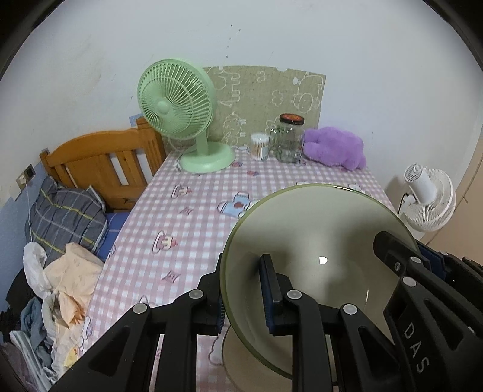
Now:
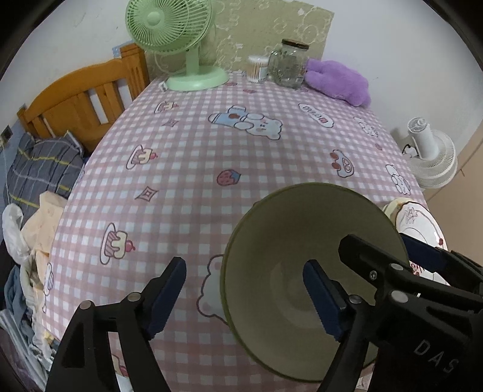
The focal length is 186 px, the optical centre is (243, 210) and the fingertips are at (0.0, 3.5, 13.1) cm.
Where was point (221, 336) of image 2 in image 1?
[224, 378]
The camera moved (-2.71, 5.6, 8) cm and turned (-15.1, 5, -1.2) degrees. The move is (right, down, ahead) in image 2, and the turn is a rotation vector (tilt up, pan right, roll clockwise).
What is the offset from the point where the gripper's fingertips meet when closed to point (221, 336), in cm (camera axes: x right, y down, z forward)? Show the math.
In image 1: (224, 378)
Lens distortion: too large to triangulate
Depth by eye ≈ 15.0 cm
Right of the camera ≈ -2.1 cm
Down from the camera ≈ 12.3 cm
From the fingertips = (right, down, depth) - fingertips = (-2.1, 12.3, 15.0) - (0.0, 3.5, 13.1) = (-2.1, 8.8, 1.9) cm
Is that point where the fingertips would close? no
